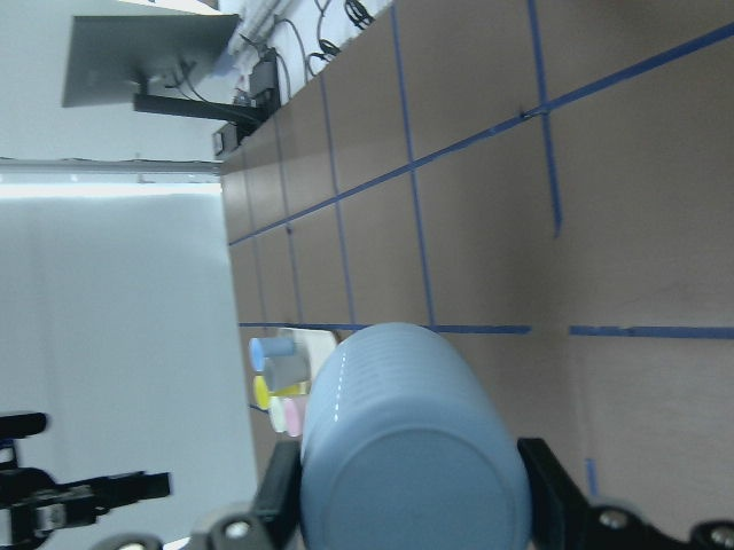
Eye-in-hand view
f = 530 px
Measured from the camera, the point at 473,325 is 699 mm away.
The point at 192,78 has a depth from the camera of 1322 mm.
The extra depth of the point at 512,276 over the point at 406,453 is 507 mm.
